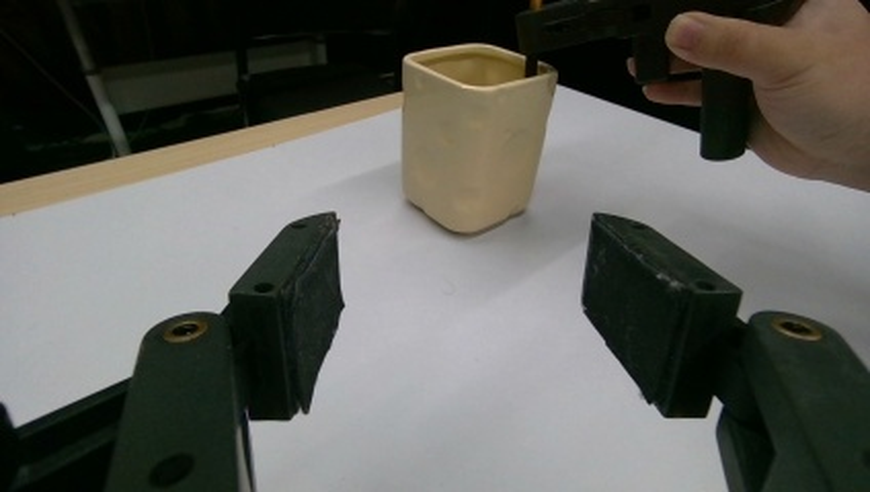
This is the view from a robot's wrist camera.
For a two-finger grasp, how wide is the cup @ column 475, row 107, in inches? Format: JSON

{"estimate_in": 3.8}

